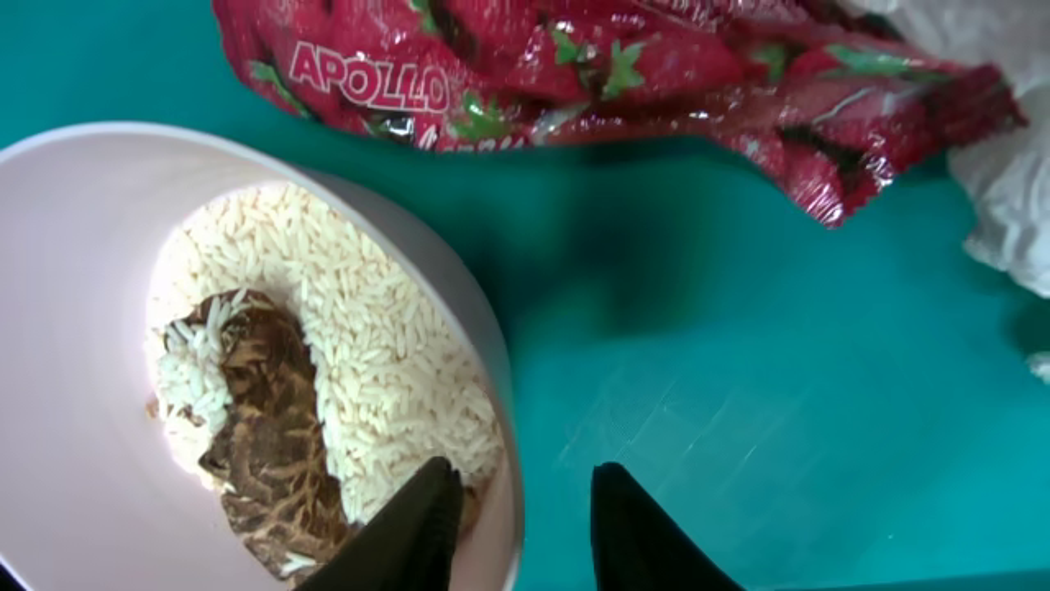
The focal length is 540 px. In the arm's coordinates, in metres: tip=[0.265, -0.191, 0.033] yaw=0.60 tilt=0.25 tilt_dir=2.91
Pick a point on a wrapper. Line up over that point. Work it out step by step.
Wrapper: at (575, 68)
Going straight down, the gripper lands at: (550, 394)
Gap right in the image ≈ 0.006 m
Gap up in the image ≈ 0.071 m
Image right, in the arm's axes = (cos(yaw), sin(yaw)) = (cos(0.60), sin(0.60)) = (0.825, 0.565)
Image up, in the arm's axes = (-sin(yaw), cos(yaw)) = (-0.565, 0.825)
Move = gap right × image right + gap up × image up = 0.006 × (0.825, 0.565) + 0.071 × (-0.565, 0.825) = (-0.035, 0.062) m
New position = tip + move = (0.265, -0.191) + (-0.035, 0.062) = (0.230, -0.129) m
Distance to move = √((-0.035)² + 0.062²) = 0.071 m
Lined up before the move (within 0.02 m)? 0.071 ≥ 0.02, so no
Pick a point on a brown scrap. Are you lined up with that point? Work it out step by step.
Brown scrap: at (264, 429)
Going straight down, the gripper lands at: (550, 394)
Gap right in the image ≈ -0.061 m
Gap up in the image ≈ -0.003 m
Image right, in the arm's axes = (cos(yaw), sin(yaw)) = (cos(0.60), sin(0.60)) = (0.825, 0.565)
Image up, in the arm's axes = (-sin(yaw), cos(yaw)) = (-0.565, 0.825)
Move = gap right × image right + gap up × image up = -0.061 × (0.825, 0.565) + (-0.003) × (-0.565, 0.825) = (-0.049, -0.037) m
New position = tip + move = (0.265, -0.191) + (-0.049, -0.037) = (0.216, -0.228) m
Distance to move = √((-0.049)² + (-0.037)²) = 0.061 m
Lined up (within 0.02 m)? 0.061 ≥ 0.02, so no
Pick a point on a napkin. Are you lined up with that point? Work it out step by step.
Napkin: at (1009, 204)
Going straight down, the gripper lands at: (550, 394)
Gap right in the image ≈ 0.068 m
Gap up in the image ≈ 0.052 m
Image right, in the arm's axes = (cos(yaw), sin(yaw)) = (cos(0.60), sin(0.60)) = (0.825, 0.565)
Image up, in the arm's axes = (-sin(yaw), cos(yaw)) = (-0.565, 0.825)
Move = gap right × image right + gap up × image up = 0.068 × (0.825, 0.565) + 0.052 × (-0.565, 0.825) = (0.027, 0.081) m
New position = tip + move = (0.265, -0.191) + (0.027, 0.081) = (0.292, -0.110) m
Distance to move = √(0.027² + 0.081²) = 0.085 m
Lined up (within 0.02 m)? 0.085 ≥ 0.02, so no
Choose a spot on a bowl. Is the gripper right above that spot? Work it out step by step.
Bowl: at (74, 265)
Going straight down, the gripper lands at: (550, 394)
Gap right in the image ≈ -0.105 m
Gap up in the image ≈ 0.033 m
Image right, in the arm's axes = (cos(yaw), sin(yaw)) = (cos(0.60), sin(0.60)) = (0.825, 0.565)
Image up, in the arm's axes = (-sin(yaw), cos(yaw)) = (-0.565, 0.825)
Move = gap right × image right + gap up × image up = -0.105 × (0.825, 0.565) + 0.033 × (-0.565, 0.825) = (-0.105, -0.032) m
New position = tip + move = (0.265, -0.191) + (-0.105, -0.032) = (0.160, -0.223) m
Distance to move = √((-0.105)² + (-0.032)²) = 0.110 m
Lined up (within 0.02 m)? 0.110 ≥ 0.02, so no
